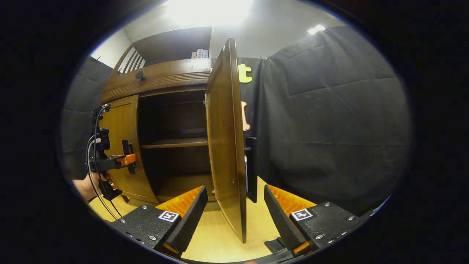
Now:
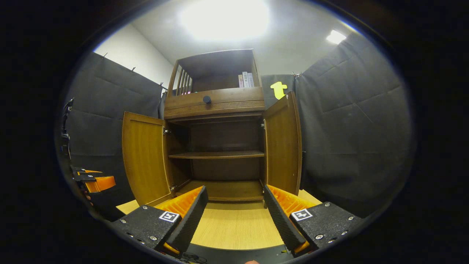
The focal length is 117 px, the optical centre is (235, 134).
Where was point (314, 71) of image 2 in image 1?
[283, 54]
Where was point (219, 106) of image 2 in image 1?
[154, 81]
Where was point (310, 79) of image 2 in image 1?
[277, 62]
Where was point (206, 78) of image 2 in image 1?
[159, 59]
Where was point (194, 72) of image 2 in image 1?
[148, 53]
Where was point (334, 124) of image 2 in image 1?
[303, 108]
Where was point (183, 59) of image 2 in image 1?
[138, 41]
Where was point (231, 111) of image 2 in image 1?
[165, 87]
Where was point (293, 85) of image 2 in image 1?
[258, 68]
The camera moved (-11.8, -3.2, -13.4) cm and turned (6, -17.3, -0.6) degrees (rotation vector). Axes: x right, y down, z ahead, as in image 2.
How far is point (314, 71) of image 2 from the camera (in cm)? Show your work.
Match in image 1: (283, 54)
Lens distortion: too large to triangulate
Estimated depth ≈ 80.2 cm
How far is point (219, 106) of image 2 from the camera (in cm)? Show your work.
Match in image 1: (154, 81)
Lens distortion: too large to triangulate
Estimated depth ≈ 55.5 cm
